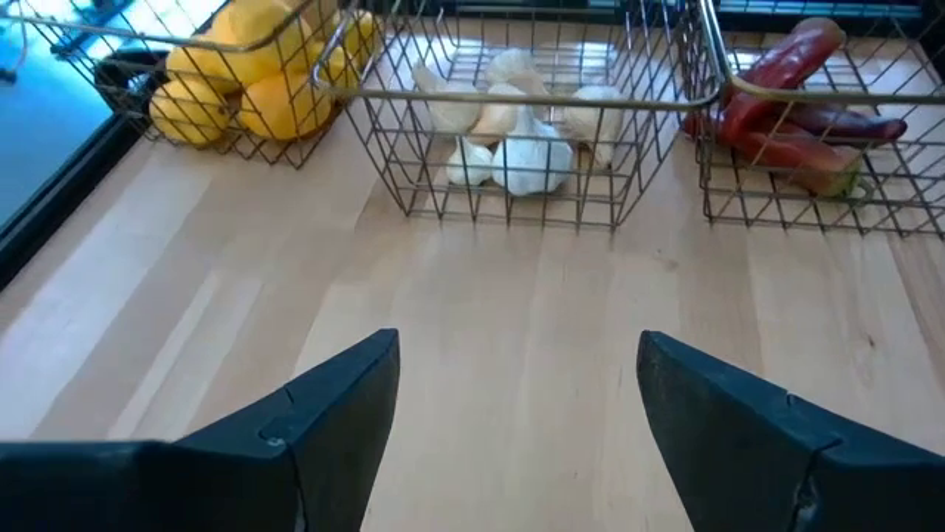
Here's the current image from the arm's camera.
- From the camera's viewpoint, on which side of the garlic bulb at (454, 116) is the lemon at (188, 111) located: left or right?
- Left.
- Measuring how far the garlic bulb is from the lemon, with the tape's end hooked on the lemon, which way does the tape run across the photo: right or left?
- Right.
